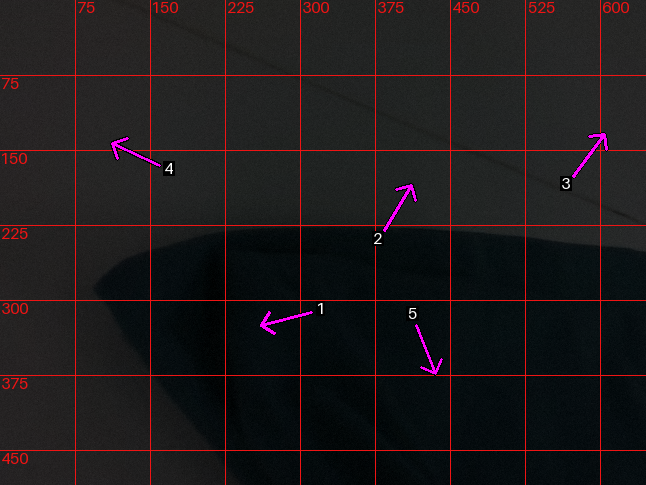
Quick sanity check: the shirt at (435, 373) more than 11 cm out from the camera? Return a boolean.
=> True
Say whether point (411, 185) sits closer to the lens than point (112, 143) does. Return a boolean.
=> False
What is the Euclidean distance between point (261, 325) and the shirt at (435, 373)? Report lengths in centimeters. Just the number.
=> 8.3
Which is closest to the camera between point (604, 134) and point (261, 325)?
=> point (261, 325)
